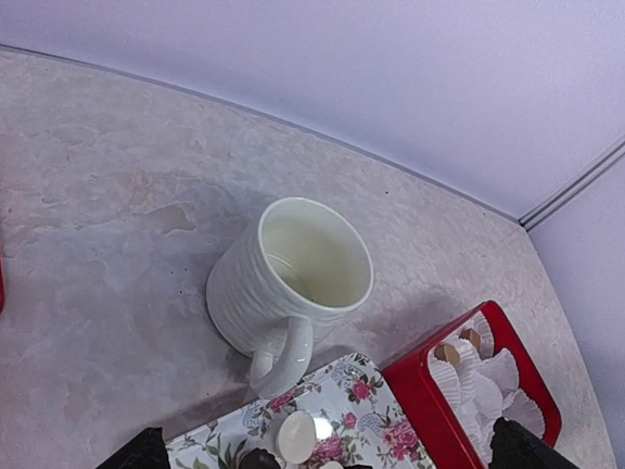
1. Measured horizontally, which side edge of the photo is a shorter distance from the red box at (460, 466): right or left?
right
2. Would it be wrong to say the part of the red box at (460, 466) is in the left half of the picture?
yes
